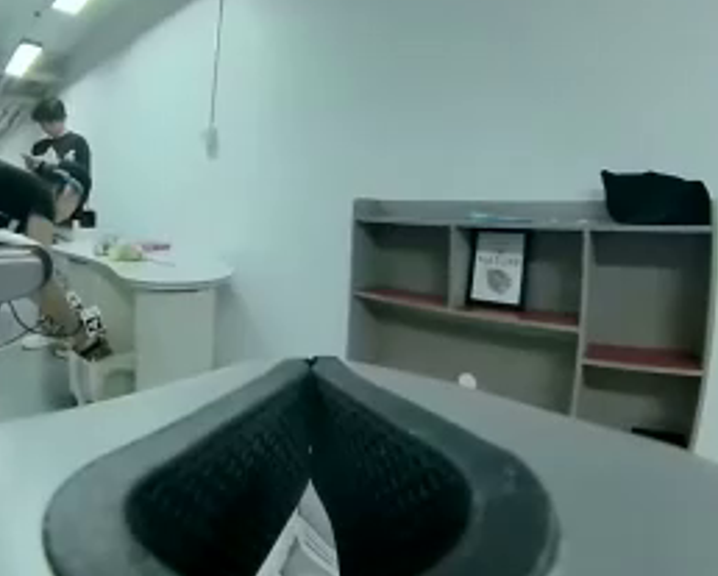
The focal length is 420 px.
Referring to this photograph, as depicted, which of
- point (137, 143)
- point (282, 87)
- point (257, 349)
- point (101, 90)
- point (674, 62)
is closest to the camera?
point (674, 62)

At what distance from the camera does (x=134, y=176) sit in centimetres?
242.0

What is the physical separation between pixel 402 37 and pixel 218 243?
1223mm

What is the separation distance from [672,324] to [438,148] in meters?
0.736

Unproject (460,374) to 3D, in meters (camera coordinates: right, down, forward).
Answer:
(0.281, 0.245, 1.213)

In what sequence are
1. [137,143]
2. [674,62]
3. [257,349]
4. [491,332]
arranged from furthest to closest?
[137,143] → [257,349] → [491,332] → [674,62]

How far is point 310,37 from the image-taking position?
140.0 cm

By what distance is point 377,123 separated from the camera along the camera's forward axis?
1272 mm

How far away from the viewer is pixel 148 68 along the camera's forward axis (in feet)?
7.450

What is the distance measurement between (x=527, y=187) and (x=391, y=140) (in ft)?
1.473

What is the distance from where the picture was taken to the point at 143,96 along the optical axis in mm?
2327

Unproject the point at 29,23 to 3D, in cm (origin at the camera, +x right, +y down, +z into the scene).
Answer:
(-308.9, -226.6, 266.5)

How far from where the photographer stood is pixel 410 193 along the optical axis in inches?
48.43

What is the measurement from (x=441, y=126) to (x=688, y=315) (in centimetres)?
78.3

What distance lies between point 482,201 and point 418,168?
22.3 cm

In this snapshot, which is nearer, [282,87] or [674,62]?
[674,62]

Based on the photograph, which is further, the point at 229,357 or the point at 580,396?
the point at 229,357

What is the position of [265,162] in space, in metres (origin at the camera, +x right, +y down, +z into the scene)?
(-0.377, -0.497, 1.624)

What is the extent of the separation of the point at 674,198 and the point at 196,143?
1972mm

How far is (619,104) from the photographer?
85.2 cm

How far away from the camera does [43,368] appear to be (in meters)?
2.124

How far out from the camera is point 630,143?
0.859 meters
